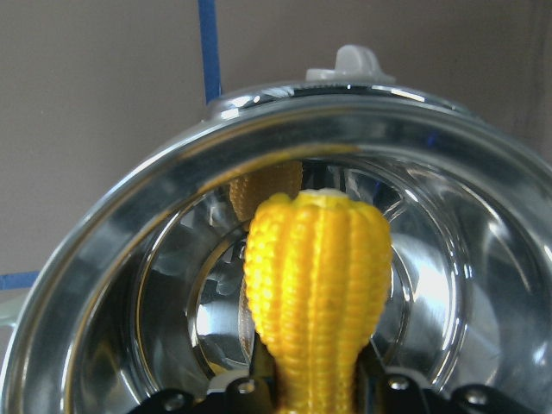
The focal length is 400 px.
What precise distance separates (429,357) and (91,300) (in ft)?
0.599

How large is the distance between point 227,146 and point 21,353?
96 millimetres

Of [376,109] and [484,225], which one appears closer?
[376,109]

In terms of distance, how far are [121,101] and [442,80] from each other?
0.674 ft

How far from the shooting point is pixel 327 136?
0.128 m

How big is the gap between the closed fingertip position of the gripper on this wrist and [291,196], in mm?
68

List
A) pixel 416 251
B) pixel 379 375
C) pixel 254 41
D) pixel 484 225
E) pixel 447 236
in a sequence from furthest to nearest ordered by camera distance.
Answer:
1. pixel 254 41
2. pixel 416 251
3. pixel 447 236
4. pixel 484 225
5. pixel 379 375

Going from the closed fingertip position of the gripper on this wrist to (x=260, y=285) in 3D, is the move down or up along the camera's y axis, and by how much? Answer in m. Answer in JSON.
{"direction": "up", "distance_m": 0.033}

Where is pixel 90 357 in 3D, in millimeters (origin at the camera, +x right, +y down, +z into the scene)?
(-77, 62, 162)

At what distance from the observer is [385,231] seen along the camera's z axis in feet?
0.444

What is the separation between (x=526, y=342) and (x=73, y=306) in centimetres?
20.0

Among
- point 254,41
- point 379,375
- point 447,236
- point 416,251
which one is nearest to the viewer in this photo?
point 379,375

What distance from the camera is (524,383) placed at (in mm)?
191

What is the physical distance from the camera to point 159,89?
24.4 cm

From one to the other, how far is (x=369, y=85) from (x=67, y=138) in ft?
0.641

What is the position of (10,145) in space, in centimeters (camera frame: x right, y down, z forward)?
(-16.3, -3.7, 24.1)

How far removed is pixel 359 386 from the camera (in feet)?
0.437

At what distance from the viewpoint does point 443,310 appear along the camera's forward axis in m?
0.223

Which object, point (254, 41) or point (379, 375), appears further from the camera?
point (254, 41)

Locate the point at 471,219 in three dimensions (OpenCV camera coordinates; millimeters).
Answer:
(81, 6, 169)

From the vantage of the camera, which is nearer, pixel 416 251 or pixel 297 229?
pixel 297 229

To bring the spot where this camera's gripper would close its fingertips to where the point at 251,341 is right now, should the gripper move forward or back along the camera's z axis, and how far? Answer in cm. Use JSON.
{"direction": "forward", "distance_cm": 7.7}

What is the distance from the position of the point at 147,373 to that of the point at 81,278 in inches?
4.03

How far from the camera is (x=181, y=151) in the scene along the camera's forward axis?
0.125 m

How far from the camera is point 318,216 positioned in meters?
0.127

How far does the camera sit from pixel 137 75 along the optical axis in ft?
0.790

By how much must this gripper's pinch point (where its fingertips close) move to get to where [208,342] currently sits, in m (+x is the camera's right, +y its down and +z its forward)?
(-0.053, 0.021, 0.071)
